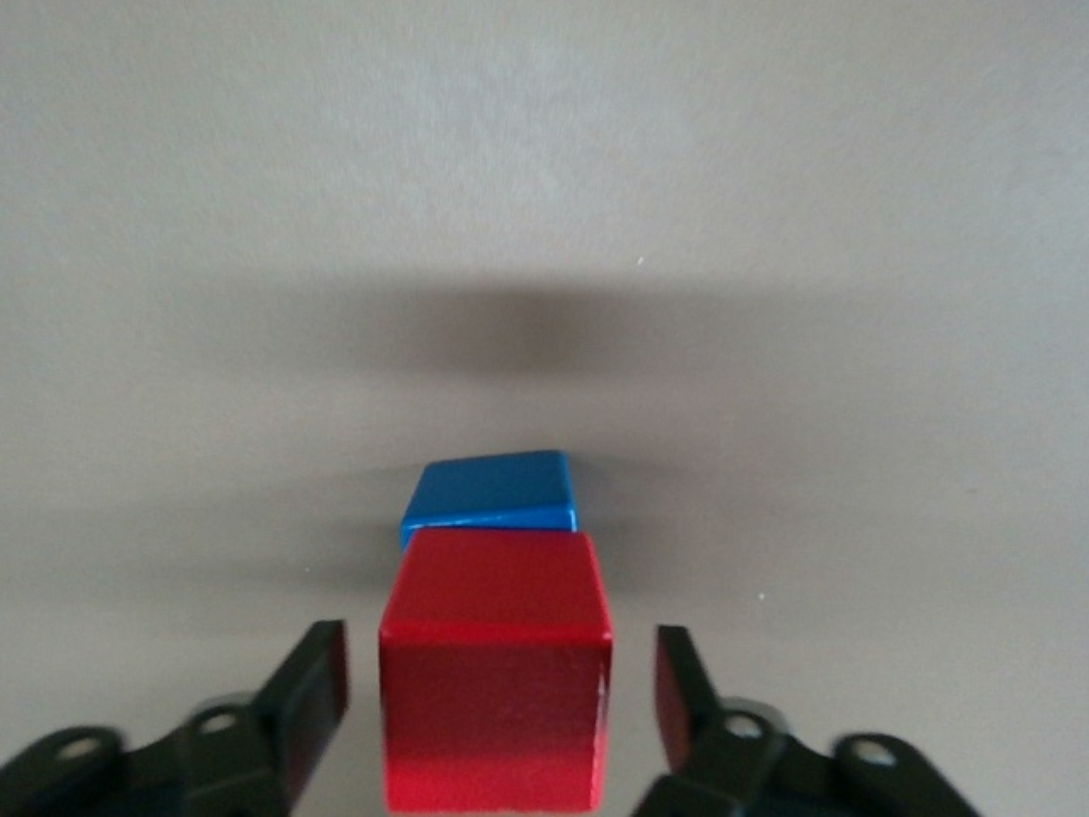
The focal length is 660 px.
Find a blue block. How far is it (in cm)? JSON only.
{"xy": [492, 496], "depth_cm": 19.5}
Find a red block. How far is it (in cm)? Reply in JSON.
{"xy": [496, 691], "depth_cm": 13.8}
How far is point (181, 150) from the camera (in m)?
0.20
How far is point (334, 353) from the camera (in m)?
0.22
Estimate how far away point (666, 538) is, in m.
0.24
